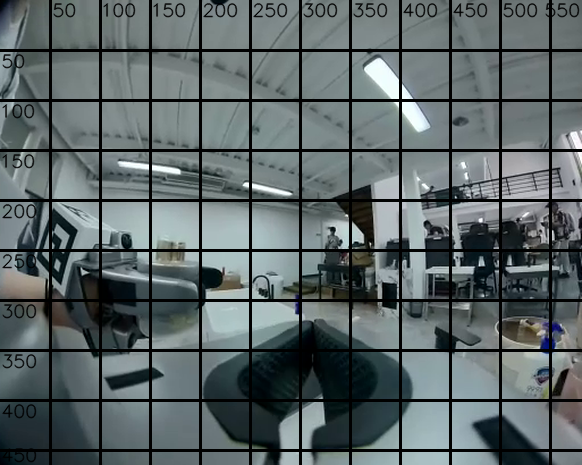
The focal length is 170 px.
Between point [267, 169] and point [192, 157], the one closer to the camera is point [192, 157].
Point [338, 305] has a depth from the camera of 361 cm.
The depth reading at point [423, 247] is 257 cm.
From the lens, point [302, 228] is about 607 cm away.
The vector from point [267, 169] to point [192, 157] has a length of 155 cm.
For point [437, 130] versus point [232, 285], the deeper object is point [232, 285].
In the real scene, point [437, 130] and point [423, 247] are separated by 207 cm, point to point.
